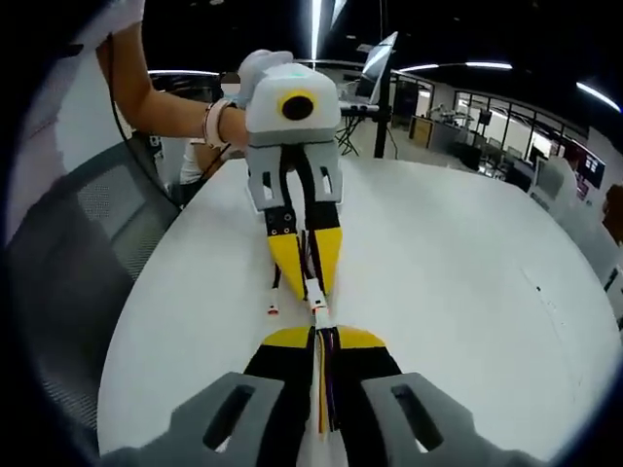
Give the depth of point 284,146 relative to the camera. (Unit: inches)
6.5 in
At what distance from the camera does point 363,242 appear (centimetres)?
26.2 cm
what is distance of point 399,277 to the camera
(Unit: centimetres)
21.5 cm
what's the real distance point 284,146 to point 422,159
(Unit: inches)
150.4 in
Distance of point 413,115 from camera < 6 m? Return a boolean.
true
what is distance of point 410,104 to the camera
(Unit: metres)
4.184 m
